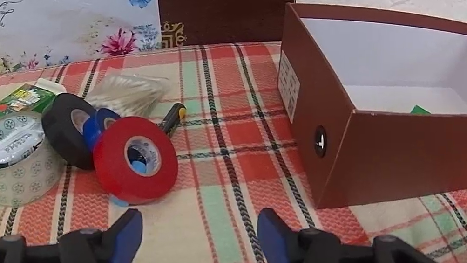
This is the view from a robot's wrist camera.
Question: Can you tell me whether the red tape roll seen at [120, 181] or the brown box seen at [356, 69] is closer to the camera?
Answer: The red tape roll.

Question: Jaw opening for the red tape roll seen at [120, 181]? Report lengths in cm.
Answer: 7.1 centimeters.

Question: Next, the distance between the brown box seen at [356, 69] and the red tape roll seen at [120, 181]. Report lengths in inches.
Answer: 11.9 inches.

